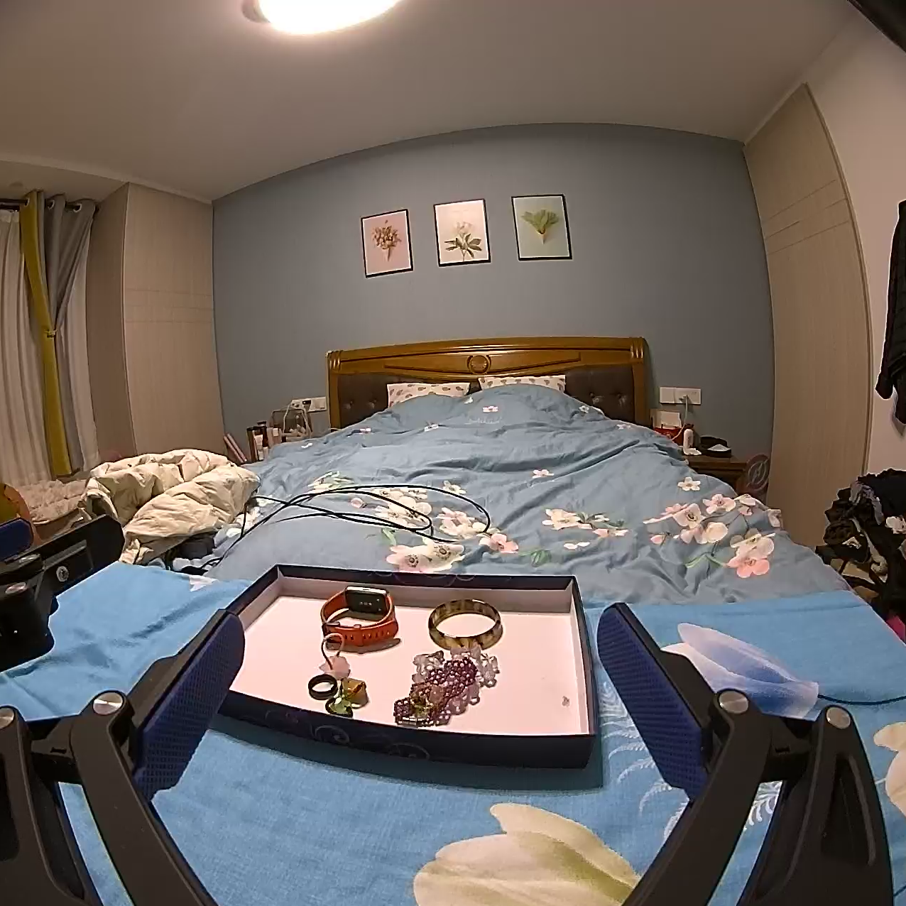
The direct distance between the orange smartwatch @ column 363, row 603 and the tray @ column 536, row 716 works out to 19.3cm.
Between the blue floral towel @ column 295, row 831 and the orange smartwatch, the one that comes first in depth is the blue floral towel.
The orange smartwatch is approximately 6.7cm in width.
